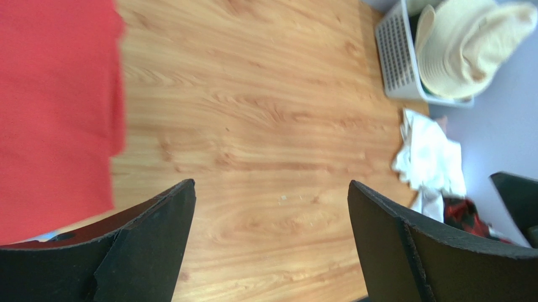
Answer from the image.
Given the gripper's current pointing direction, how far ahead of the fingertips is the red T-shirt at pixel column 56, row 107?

6.0 inches

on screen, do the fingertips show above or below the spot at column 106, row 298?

above

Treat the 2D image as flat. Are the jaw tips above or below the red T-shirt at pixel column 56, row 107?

below

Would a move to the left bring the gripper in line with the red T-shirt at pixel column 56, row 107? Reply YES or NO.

YES

